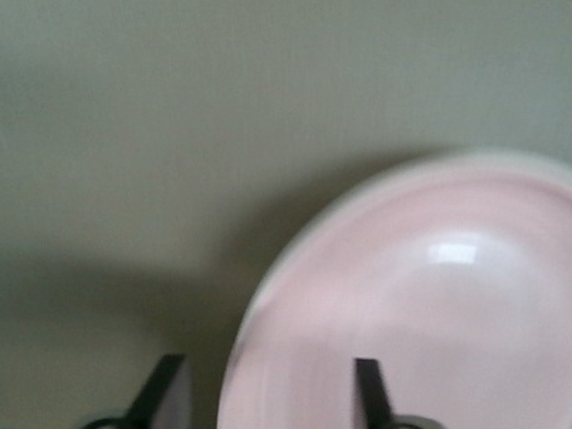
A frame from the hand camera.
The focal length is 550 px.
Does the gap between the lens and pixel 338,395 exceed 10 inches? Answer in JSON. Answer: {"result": false}
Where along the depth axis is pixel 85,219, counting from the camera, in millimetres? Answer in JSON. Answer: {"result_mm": 209}
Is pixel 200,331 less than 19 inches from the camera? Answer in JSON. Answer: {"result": true}
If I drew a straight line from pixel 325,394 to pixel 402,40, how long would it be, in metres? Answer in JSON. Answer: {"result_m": 0.140}
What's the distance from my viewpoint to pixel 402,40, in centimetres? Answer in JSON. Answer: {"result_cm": 21.0}
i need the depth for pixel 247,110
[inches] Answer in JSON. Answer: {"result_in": 8.2}
